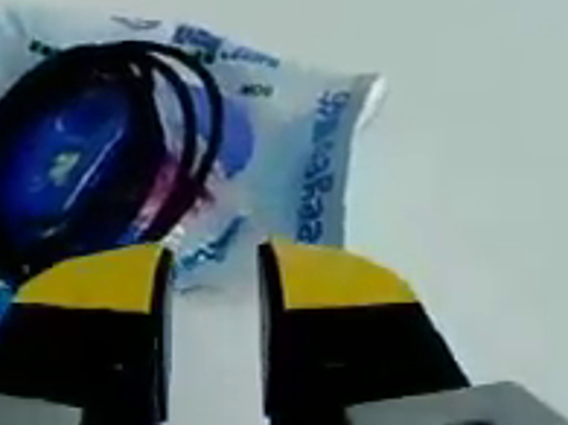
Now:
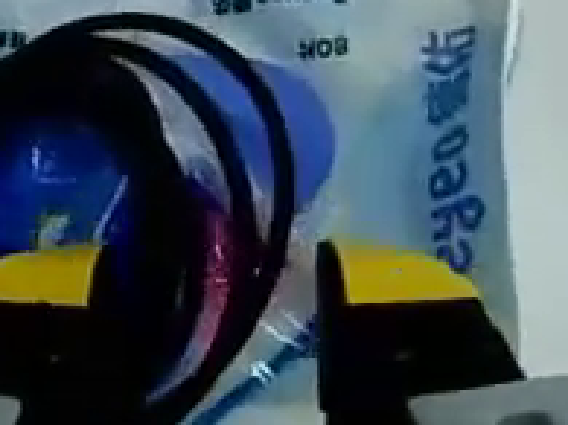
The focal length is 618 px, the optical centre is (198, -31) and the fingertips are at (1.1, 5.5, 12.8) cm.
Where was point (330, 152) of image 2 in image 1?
[248, 153]
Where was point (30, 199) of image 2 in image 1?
[51, 146]
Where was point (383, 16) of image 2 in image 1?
[297, 78]
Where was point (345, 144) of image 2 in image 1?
[258, 150]
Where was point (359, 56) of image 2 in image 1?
[277, 99]
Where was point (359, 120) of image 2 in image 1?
[269, 137]
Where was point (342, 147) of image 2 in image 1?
[256, 152]
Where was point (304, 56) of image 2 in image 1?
[243, 93]
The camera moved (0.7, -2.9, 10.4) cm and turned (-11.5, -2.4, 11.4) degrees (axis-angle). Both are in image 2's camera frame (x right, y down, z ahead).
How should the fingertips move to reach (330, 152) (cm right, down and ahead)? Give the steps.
In image 1: (248, 153)
Lens distortion: small
Without the rotation = (248, 153) rotated by (11.5, 2.4, -11.4) degrees = (294, 10)
Disparity in y = 10 - 152 = -142 px
Pixels from centre = 10 - (-31) = 41 px
Depth = (focal length * move down - pixels from centre * move ahead) / disparity = (618 * (-2.9) - 41 * 10.4) / (-142) = (-1792.2 - 426.4) / (-142) = -2218.6 / (-142) = 15.6 cm
Right of the camera: about 3.5 cm
Down from the camera: about 4.8 cm
Offset = (right, down, depth) - fingertips = (3.5, 4.8, 15.6) - (1.1, 5.5, 12.8) = (2.4, -0.7, 2.8) cm
Between the fingers? no
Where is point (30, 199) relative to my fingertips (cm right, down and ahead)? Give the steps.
In image 1: (51, 146)
Lens distortion: noticeable, but triangulation still works here
Without the rotation = (51, 146) rotated by (11.5, 2.4, -11.4) degrees = (107, 39)
Disparity in y = 39 - 199 = -160 px
Pixels from centre = 39 - (-31) = 70 px
Depth = (focal length * move down - pixels from centre * move ahead) / disparity = (618 * (-2.9) - 70 * 10.4) / (-160) = (-1792.2 - 728) / (-160) = -2520.2 / (-160) = 15.8 cm
Right of the camera: about -4.7 cm
Down from the camera: about 6.4 cm
Offset = (right, down, depth) - fingertips = (-4.7, 6.4, 15.8) - (1.1, 5.5, 12.8) = (-5.8, 0.9, 3.0) cm
Between the fingers? no
